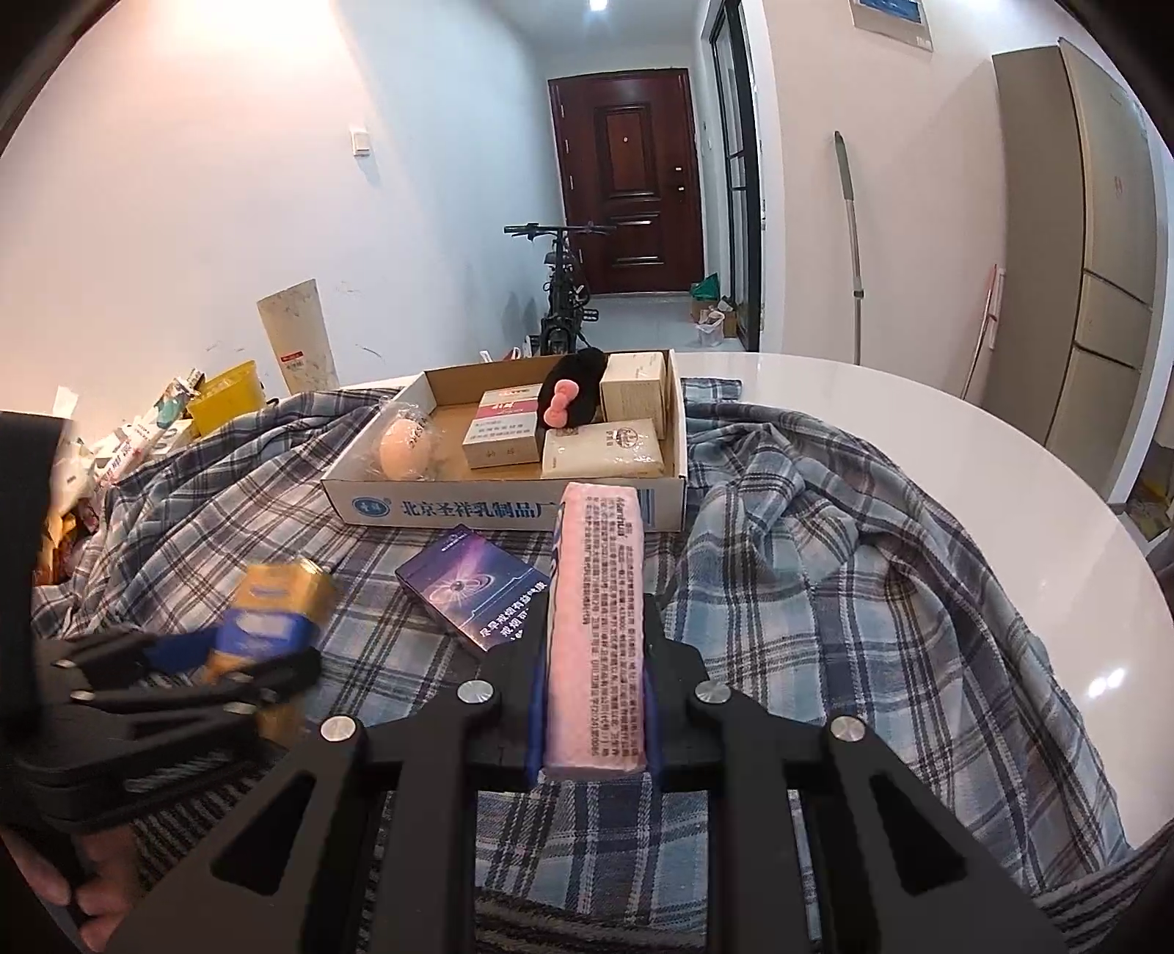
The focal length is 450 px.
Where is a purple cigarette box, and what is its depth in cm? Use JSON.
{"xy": [474, 588], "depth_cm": 21.1}
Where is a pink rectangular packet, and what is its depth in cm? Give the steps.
Location: (599, 624)
Edge pixels: (547, 630), (643, 630)
Size in pixels = 643 - 547 = 96 px
Physical size ≈ 2.1 cm
Distance = focal length · physical size / size in pixels = 450 · 2.1 / 96 = 9.8 cm
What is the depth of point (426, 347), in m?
1.530
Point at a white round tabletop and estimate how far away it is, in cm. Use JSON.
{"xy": [918, 441], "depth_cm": 31.6}
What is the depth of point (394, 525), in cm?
28.4
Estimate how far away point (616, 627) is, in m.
0.095
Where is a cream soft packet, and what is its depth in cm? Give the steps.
Location: (607, 448)
Edge pixels: (542, 449), (659, 448)
Size in pixels = √((659 - 542)² + (449 - 448)²) = 117 px
Physical size ≈ 7.6 cm
Distance = focal length · physical size / size in pixels = 450 · 7.6 / 117 = 29.2 cm
